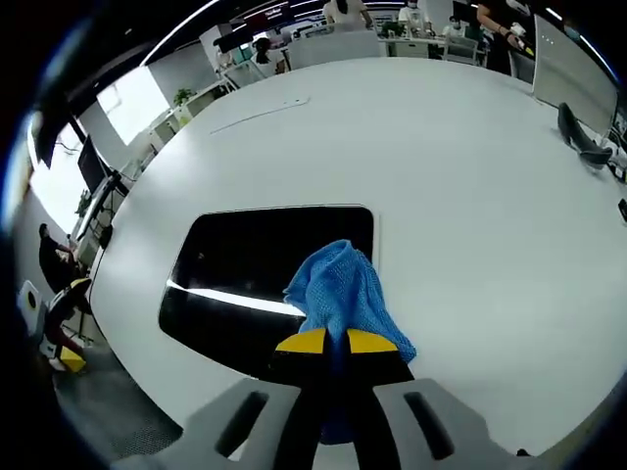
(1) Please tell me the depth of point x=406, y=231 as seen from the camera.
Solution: 0.17 meters.
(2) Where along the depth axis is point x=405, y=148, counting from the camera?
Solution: 0.23 meters.
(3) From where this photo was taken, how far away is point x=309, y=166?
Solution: 0.25 meters.
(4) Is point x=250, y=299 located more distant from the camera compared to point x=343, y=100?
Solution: No.
